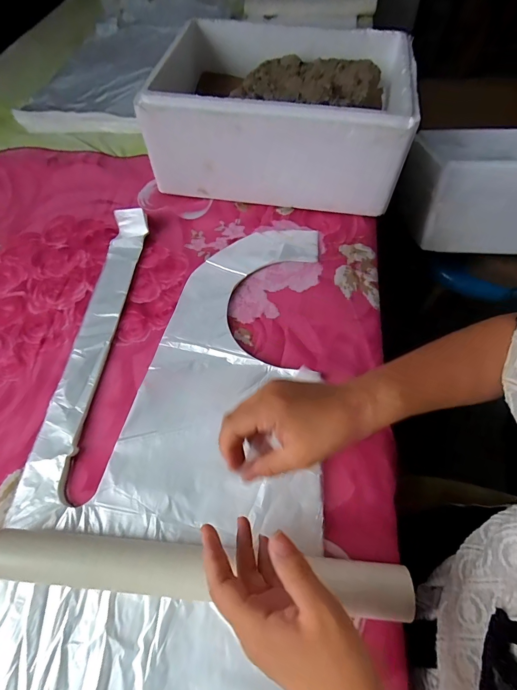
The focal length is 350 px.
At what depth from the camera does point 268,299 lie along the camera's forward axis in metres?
0.486

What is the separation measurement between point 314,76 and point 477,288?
51.1cm

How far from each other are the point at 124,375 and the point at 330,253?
334mm

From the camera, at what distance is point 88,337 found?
454mm

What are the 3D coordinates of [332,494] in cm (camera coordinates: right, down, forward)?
(7.5, 15.2, 35.8)

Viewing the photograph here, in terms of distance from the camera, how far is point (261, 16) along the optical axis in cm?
89.3

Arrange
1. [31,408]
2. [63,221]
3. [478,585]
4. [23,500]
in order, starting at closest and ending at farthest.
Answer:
[478,585] < [23,500] < [31,408] < [63,221]

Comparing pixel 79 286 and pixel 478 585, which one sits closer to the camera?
pixel 478 585

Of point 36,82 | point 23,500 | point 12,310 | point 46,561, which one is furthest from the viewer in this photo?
point 36,82

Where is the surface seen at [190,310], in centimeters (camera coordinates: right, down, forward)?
(-9.0, -4.5, 46.7)

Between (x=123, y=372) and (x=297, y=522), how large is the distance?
26.3 cm

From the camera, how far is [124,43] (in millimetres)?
822

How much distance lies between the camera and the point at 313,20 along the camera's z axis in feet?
2.957

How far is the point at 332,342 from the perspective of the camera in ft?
1.467

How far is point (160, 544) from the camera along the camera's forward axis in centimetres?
31.6

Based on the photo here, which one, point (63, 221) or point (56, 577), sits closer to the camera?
point (56, 577)

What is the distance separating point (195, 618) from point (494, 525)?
0.276 metres

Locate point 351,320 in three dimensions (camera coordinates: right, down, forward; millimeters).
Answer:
(123, -32, 464)

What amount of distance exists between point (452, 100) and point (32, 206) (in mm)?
1316

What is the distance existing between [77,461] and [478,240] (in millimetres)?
714

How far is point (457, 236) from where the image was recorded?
2.073 feet

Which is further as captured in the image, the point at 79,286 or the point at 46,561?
the point at 79,286

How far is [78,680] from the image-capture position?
28.7 cm
